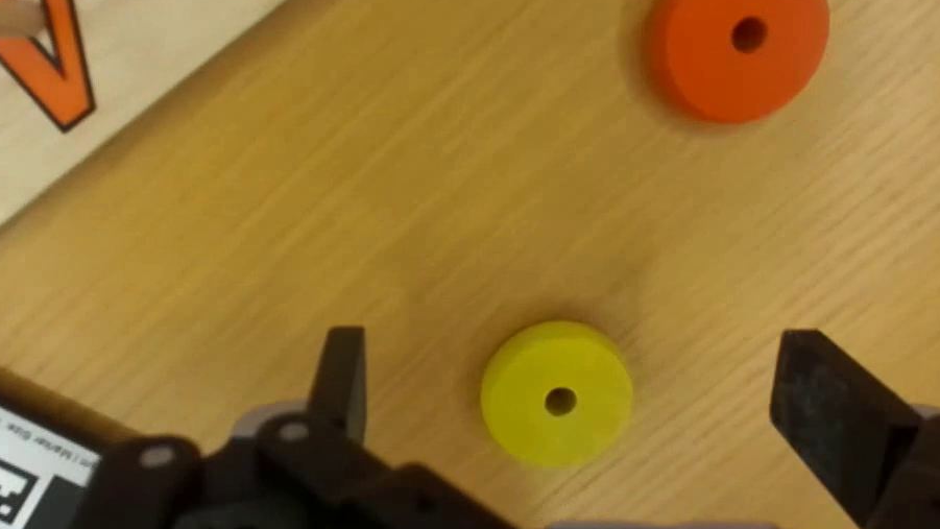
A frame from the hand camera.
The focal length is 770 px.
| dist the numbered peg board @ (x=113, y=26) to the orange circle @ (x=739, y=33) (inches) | 5.1 |
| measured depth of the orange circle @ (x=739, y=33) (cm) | 16.4 |
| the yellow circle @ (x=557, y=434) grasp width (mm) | 36 |
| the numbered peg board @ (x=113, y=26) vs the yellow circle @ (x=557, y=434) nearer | numbered peg board |
